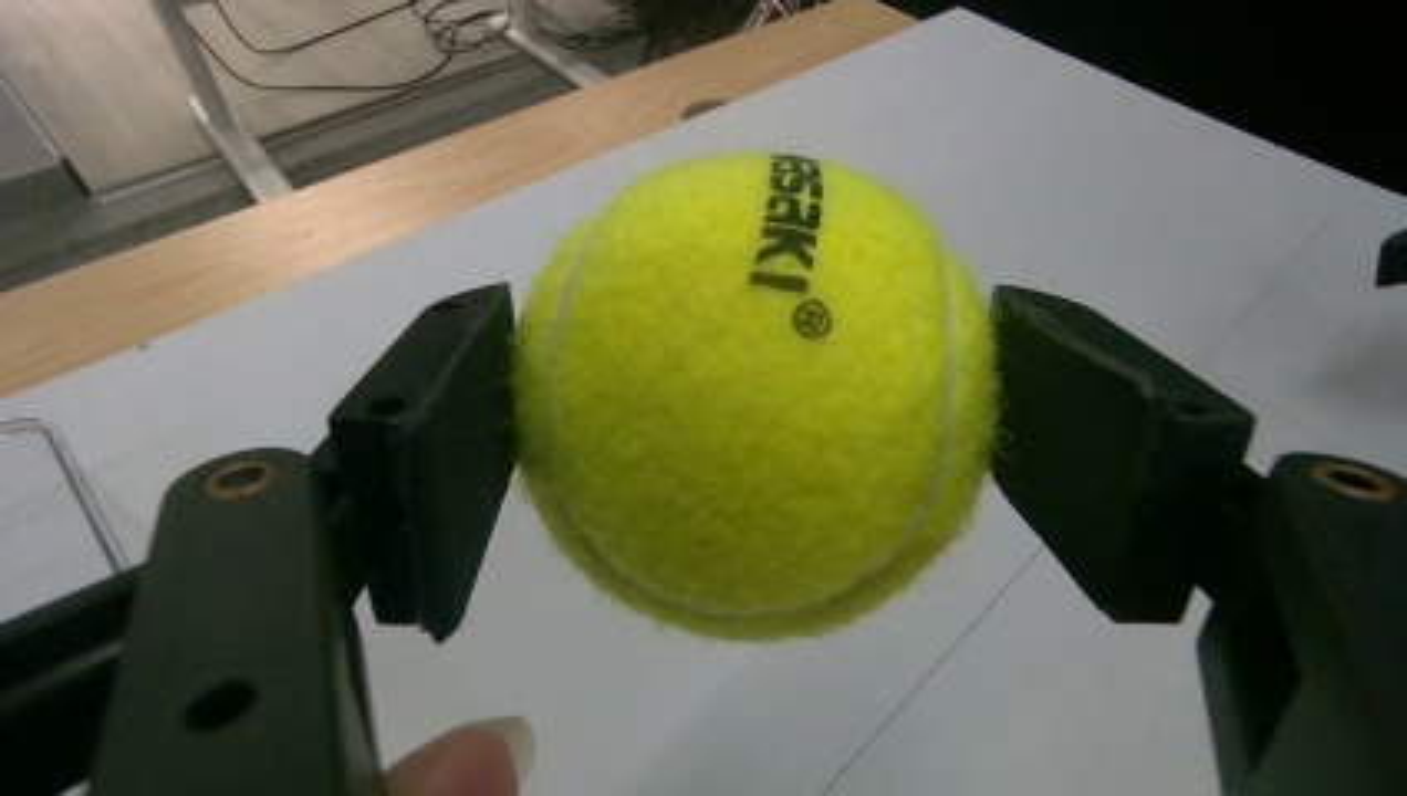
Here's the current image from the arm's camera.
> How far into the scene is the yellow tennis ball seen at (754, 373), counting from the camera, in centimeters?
8.6
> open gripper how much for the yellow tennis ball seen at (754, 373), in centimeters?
6.5
